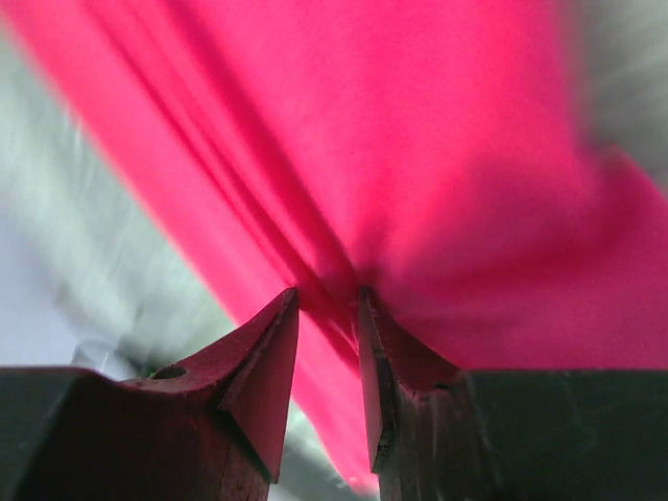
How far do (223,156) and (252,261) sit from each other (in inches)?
1.92

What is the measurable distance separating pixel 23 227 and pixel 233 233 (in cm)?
53.7

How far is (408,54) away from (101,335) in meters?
0.616

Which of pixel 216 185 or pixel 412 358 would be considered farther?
pixel 216 185

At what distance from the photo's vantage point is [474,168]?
4.24 inches

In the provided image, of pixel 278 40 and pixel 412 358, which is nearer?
pixel 412 358

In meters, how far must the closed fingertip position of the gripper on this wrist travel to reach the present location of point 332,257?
0.015

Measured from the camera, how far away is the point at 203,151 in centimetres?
16.7

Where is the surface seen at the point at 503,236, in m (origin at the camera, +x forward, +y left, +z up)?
(0.111, -0.044, 0.003)

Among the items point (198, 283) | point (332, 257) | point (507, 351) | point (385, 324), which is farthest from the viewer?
point (198, 283)

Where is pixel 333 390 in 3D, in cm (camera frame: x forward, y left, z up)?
(19.9, 0.4, -6.9)

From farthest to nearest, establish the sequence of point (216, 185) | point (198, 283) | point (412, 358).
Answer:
point (198, 283) → point (216, 185) → point (412, 358)

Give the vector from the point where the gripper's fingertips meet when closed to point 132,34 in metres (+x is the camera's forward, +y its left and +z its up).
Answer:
(0.009, 0.076, 0.101)

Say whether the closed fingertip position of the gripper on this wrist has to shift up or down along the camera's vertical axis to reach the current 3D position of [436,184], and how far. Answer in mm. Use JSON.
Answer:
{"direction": "up", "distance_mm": 37}

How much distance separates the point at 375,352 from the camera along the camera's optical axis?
0.298ft

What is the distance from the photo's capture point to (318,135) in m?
0.133

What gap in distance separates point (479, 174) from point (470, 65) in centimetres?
2.7

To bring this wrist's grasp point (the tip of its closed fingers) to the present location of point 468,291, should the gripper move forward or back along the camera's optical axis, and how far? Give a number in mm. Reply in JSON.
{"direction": "back", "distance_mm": 24}

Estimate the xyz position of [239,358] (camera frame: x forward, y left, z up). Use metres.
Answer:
(0.084, 0.021, -0.023)

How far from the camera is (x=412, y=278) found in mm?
133

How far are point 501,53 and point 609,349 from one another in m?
0.081

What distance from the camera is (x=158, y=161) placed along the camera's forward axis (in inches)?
7.85

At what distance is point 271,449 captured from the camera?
95mm

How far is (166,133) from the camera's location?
7.08 inches

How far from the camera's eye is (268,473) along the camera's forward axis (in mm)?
93

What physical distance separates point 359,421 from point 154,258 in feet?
0.578

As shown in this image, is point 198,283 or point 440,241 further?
point 198,283
